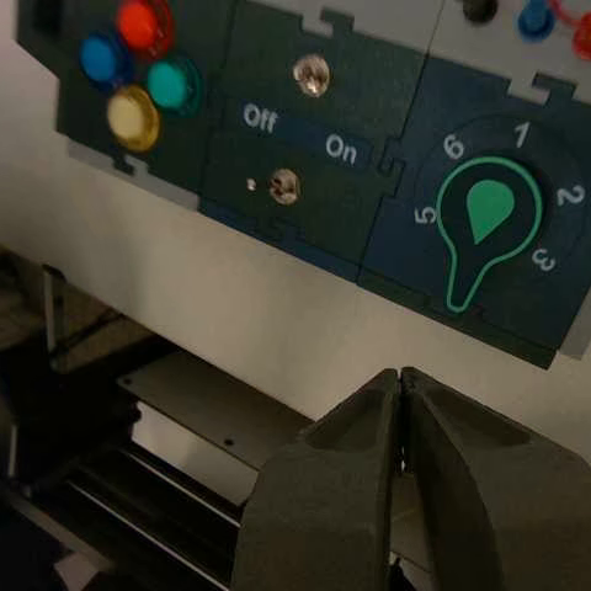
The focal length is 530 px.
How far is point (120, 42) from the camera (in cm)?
27.1
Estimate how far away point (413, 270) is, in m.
0.245
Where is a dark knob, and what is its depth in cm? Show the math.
Pixel: (488, 213)
Endpoints: (439, 192), (508, 259)
Apparent size = √((508 − 439)² + (259 − 192)²) = 96 px
True size ≈ 3.8 cm
Distance = focal length × true size / apparent size = 530 × 3.8 / 96 = 21.0 cm
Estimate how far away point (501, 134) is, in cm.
21.5
